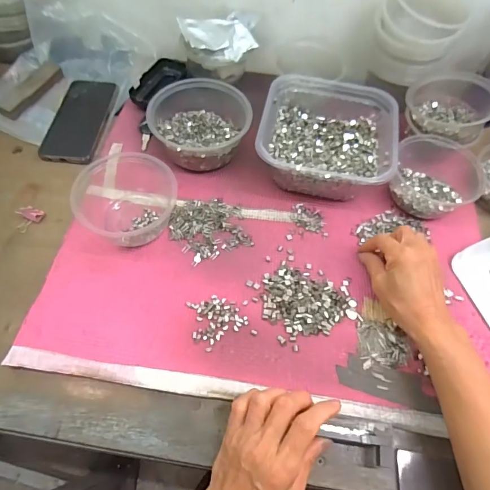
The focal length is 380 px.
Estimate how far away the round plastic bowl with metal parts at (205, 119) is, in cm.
52.8
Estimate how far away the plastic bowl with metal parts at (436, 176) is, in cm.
50.7
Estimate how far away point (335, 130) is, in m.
0.482
